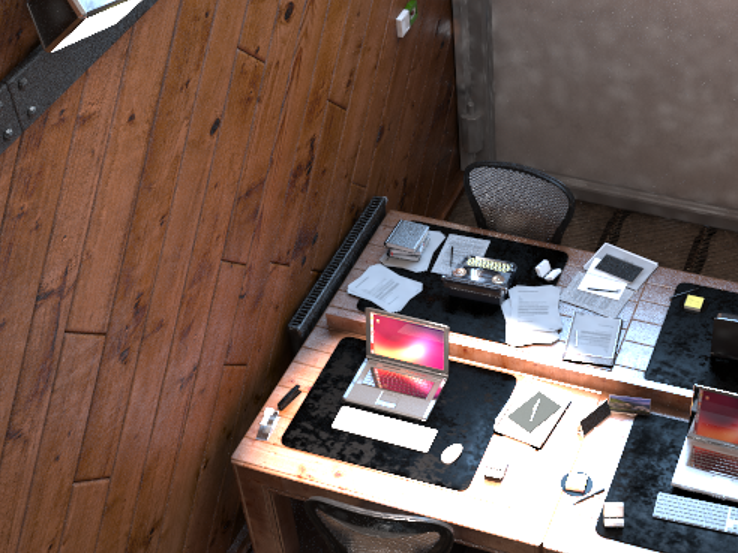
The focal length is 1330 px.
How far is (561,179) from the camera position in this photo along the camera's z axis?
7845mm

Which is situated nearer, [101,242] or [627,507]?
[101,242]

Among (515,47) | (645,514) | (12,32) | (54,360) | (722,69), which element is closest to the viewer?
(12,32)

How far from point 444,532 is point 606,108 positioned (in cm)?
330

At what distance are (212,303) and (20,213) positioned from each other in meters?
1.38

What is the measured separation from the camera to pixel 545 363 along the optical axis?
18.8ft

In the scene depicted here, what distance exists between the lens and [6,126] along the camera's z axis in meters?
3.93

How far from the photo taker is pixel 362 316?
606 cm

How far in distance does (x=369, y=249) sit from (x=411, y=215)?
324 millimetres

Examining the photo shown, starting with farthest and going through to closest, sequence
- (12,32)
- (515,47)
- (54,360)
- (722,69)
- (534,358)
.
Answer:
(515,47)
(722,69)
(534,358)
(54,360)
(12,32)

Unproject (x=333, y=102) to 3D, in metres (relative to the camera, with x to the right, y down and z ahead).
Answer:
(-0.16, -0.79, 6.13)

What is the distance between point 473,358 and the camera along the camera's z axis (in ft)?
19.4

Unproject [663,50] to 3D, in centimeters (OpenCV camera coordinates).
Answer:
(157, -121, 701)

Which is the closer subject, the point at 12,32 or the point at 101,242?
the point at 12,32

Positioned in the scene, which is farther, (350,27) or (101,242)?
(350,27)

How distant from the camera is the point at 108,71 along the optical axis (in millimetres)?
4425

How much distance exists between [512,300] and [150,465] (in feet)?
6.14

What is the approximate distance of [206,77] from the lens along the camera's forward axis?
5.01 meters

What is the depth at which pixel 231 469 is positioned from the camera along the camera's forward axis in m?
5.93

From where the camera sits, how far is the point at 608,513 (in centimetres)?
518

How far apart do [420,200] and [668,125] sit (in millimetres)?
1445

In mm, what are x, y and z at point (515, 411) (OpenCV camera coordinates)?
(624, 577, 5639)

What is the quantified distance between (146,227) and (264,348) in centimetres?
128
